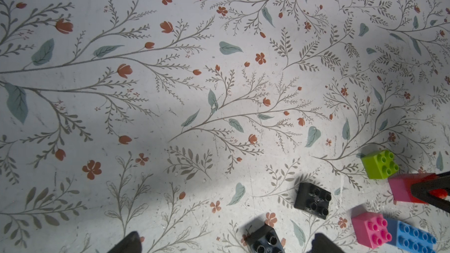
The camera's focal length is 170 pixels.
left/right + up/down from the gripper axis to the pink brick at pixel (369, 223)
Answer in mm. Aligning the claw with the pink brick at pixel (369, 223) in the end effector's frame takes 175 mm right and 88 mm down.
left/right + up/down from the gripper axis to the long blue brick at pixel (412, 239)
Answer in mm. The gripper should go 243 mm right and 116 mm down.
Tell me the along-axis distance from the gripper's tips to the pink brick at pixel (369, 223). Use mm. Still 85 mm.
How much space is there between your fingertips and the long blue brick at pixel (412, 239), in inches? 11 in, roughly.
